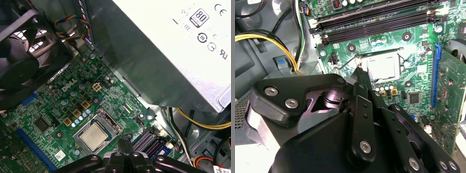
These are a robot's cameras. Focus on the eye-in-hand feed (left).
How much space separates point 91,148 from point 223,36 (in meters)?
0.202

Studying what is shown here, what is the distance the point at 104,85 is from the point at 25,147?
0.447 ft

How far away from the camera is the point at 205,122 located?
24.2cm

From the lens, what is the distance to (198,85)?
0.087 metres

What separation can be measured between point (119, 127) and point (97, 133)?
0.113 ft

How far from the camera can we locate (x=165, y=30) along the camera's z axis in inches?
3.49

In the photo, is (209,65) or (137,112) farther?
(137,112)

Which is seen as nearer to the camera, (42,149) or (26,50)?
(26,50)

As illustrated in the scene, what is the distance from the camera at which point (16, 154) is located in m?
0.173

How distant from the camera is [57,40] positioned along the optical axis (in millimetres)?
137

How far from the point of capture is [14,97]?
0.154 m

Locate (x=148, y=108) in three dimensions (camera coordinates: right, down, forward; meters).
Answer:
(0.054, 0.033, 0.236)

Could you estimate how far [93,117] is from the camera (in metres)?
0.214

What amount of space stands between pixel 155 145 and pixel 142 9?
190 mm

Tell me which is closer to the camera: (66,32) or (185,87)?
(185,87)

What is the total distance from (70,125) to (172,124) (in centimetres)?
15.8

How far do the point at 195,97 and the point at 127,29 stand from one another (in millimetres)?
67

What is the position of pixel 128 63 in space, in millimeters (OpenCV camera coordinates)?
(14, -27, 159)

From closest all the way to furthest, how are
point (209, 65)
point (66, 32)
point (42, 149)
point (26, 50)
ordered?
1. point (209, 65)
2. point (26, 50)
3. point (66, 32)
4. point (42, 149)

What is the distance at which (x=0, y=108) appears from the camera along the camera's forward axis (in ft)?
0.472

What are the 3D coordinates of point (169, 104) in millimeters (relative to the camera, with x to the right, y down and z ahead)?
(57, 18, 151)

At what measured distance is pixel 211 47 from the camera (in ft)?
0.294

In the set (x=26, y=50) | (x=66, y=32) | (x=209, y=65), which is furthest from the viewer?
(x=66, y=32)
